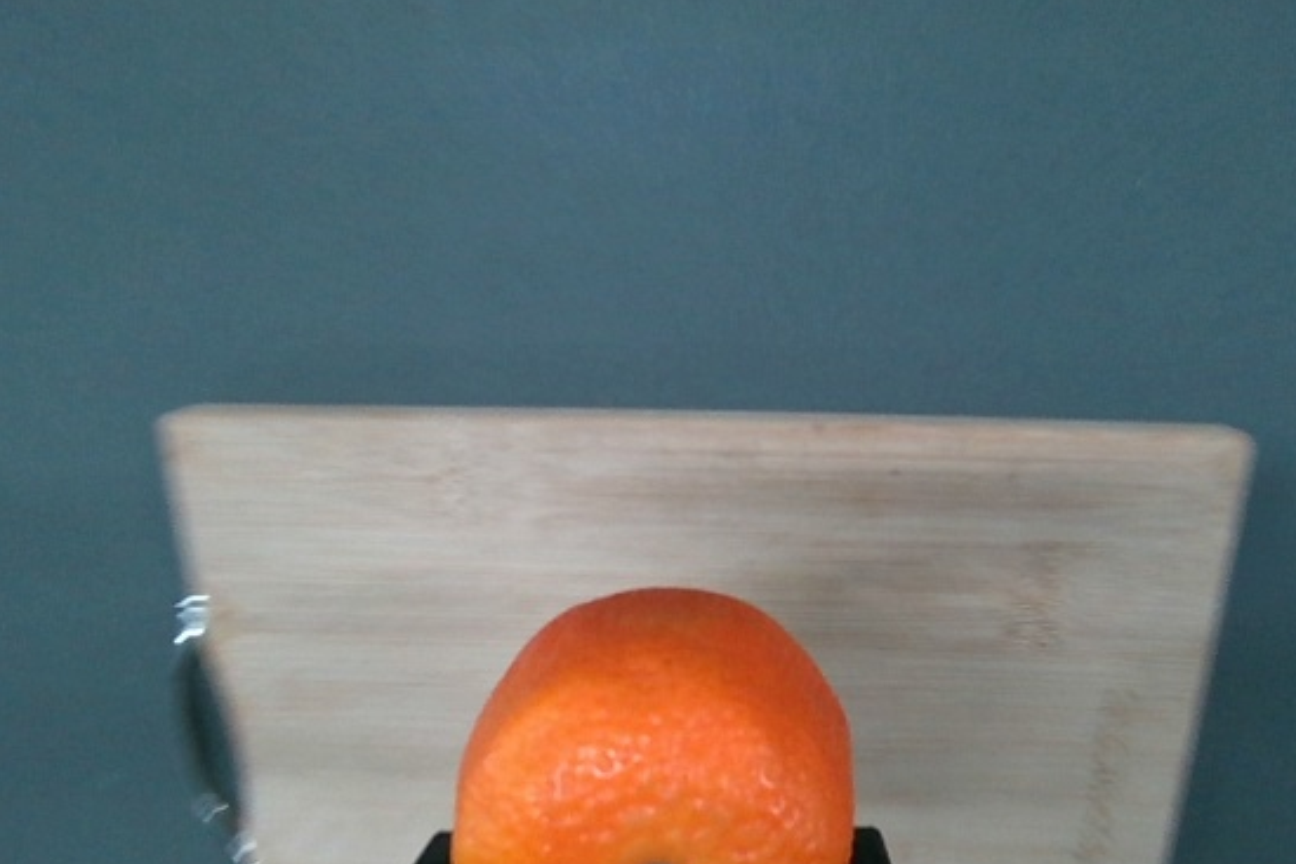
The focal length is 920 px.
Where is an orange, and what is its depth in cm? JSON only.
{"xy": [653, 820], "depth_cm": 12.4}
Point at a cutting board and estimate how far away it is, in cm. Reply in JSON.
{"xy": [1000, 589], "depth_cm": 28.6}
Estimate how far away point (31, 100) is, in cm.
26.4
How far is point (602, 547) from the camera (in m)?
0.29
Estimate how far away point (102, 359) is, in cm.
28.8
